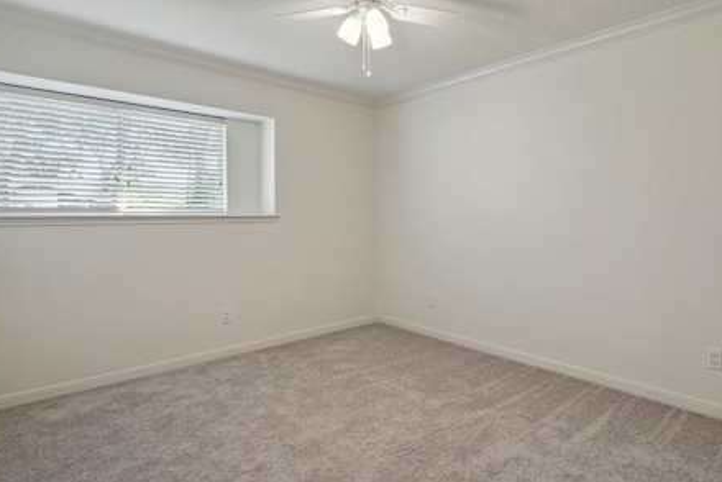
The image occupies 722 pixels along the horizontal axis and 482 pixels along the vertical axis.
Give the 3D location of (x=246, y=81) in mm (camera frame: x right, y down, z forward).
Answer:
(-963, -1412, 4003)

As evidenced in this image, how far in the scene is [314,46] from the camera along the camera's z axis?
3.30m

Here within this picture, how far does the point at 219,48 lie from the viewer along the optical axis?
3.45 m

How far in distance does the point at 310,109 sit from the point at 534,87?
216cm

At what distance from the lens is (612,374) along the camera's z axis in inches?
114

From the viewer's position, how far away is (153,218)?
11.9ft

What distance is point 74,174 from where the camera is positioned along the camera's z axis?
351cm

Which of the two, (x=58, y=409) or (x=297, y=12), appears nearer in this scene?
(x=297, y=12)

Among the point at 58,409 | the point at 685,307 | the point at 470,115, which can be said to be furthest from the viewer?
the point at 470,115

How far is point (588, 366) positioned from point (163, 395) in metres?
2.92

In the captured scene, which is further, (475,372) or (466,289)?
(466,289)

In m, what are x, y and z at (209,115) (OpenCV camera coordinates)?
(-1.29, -1.12, 4.08)

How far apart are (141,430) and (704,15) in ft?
13.2

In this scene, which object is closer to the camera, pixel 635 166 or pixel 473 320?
pixel 635 166

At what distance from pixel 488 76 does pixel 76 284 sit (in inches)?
135

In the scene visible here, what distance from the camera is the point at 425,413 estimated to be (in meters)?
2.70

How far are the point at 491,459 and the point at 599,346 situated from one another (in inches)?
53.3

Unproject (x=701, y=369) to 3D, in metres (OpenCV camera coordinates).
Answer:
(2.05, 0.78, 2.43)

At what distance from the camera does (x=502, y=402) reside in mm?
2784

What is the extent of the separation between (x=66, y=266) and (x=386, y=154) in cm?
286

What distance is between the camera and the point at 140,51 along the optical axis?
3456 millimetres

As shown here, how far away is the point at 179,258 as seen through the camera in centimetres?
377

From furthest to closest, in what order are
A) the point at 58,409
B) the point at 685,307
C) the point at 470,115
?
the point at 470,115 > the point at 58,409 > the point at 685,307
